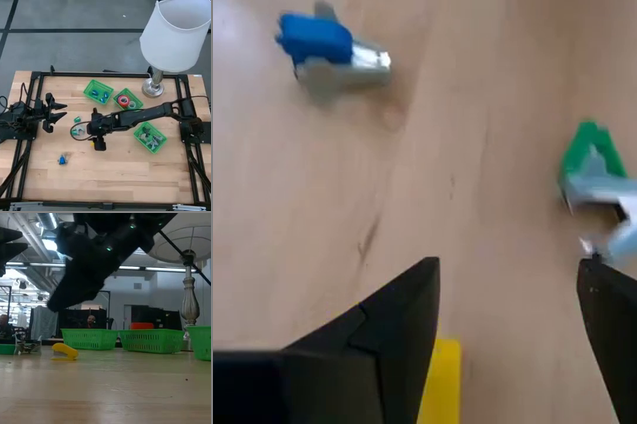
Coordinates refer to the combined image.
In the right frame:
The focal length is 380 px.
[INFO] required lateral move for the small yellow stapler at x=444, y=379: Left.
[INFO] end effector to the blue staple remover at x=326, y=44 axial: 5.0 in.
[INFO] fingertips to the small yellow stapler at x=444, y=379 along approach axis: 0.9 in.
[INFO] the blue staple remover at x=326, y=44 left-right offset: Left 3.6 in.
